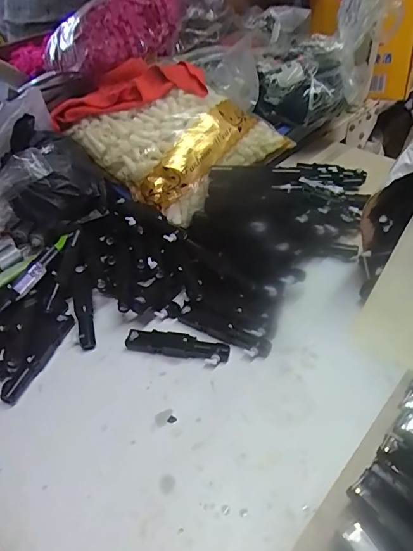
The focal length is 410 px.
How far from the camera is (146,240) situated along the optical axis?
562 mm

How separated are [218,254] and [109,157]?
0.21 m

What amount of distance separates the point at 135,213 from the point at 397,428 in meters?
0.40

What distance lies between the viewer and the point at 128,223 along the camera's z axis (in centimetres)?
56.1

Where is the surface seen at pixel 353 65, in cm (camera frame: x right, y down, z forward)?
(26.7, -38.1, 74.1)

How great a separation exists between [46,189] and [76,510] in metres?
0.36

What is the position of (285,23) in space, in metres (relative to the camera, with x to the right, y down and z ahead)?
(0.147, -0.466, 0.757)

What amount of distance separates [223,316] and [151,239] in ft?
0.51

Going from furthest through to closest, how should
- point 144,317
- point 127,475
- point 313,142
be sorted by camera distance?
point 313,142, point 144,317, point 127,475

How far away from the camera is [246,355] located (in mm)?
470

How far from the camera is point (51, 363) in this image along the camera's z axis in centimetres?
47.9

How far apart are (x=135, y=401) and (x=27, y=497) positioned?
0.13 metres

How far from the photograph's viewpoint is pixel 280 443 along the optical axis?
0.40 metres

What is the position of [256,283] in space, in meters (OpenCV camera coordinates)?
(0.063, 0.010, 0.516)

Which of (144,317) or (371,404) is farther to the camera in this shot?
(144,317)

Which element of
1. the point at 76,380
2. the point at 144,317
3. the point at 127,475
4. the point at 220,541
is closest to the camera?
the point at 220,541

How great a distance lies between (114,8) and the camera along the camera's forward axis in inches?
27.78

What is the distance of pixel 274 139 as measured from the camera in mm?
608

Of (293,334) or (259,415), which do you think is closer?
(259,415)

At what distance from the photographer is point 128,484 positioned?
37.6 cm

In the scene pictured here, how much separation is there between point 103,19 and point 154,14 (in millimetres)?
96

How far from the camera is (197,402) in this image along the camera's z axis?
0.43 metres

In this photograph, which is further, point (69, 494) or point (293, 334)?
point (293, 334)
